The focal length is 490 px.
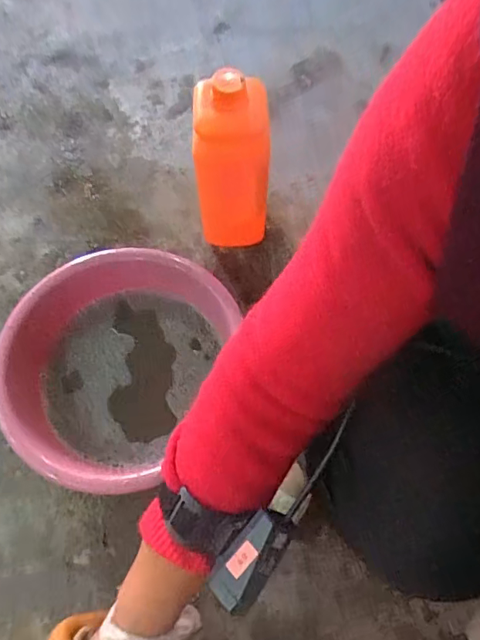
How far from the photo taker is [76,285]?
0.71m

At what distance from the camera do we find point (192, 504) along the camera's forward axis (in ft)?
1.13

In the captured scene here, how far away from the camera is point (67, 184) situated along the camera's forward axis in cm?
87.5

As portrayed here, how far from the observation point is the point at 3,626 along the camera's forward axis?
0.61 meters

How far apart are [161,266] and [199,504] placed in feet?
1.49

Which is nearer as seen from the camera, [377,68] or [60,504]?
[60,504]

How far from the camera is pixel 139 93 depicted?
947mm

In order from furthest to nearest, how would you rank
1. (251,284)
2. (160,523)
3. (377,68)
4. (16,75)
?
(377,68), (16,75), (251,284), (160,523)

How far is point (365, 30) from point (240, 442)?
1.05m

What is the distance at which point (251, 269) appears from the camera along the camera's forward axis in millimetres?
822

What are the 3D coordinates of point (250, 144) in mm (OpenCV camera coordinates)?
(14, -241, 668)

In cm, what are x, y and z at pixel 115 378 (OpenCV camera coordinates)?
(-18.4, 8.6, 71.7)

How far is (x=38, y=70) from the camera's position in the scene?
927 millimetres

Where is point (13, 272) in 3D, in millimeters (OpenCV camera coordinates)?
(-375, -79, 805)

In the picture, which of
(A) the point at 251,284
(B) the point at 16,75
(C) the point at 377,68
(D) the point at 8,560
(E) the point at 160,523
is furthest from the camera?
(C) the point at 377,68

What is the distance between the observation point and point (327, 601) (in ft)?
2.12

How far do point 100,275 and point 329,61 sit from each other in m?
0.68

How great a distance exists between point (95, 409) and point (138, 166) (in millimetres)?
460

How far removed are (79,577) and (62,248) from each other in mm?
507

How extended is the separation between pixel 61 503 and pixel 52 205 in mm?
498

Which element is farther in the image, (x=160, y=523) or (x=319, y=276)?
(x=160, y=523)

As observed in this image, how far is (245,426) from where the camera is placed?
32.9 cm

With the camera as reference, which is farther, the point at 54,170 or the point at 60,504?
the point at 54,170
